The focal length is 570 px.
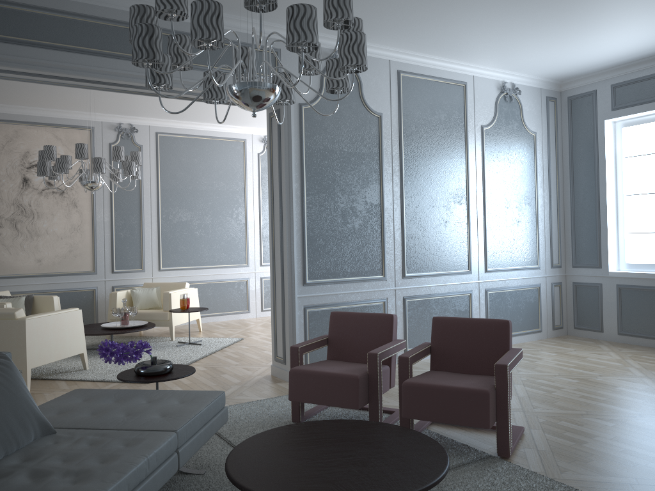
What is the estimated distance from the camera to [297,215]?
14.6ft

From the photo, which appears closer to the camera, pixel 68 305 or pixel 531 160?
pixel 531 160

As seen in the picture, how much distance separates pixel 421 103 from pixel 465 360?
8.89ft

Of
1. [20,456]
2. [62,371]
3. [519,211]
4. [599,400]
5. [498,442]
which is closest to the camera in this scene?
[20,456]

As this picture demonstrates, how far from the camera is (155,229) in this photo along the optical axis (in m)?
7.47

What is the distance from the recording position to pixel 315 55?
274 centimetres

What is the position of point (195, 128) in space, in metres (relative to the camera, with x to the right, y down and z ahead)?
(-1.81, -1.47, 7.77)

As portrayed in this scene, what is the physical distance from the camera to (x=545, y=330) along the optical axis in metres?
6.00

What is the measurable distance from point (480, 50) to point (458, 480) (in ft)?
12.4

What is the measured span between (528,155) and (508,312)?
164cm

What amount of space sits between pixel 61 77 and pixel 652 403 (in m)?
4.33

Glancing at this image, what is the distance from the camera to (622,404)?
3.63 metres

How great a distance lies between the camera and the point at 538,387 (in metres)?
4.09

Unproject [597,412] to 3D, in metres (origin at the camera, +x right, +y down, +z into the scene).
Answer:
(1.65, 1.08, 3.47)

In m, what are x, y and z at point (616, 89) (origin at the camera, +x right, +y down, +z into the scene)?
(2.89, -1.46, 5.67)

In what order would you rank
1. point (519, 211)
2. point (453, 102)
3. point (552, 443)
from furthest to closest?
point (519, 211) → point (453, 102) → point (552, 443)

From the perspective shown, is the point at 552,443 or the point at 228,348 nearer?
the point at 552,443

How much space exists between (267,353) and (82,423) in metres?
3.30

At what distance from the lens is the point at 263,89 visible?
2325 millimetres

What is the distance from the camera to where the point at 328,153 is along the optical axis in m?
4.61

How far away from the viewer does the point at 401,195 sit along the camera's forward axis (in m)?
5.00

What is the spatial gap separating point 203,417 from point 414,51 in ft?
12.3
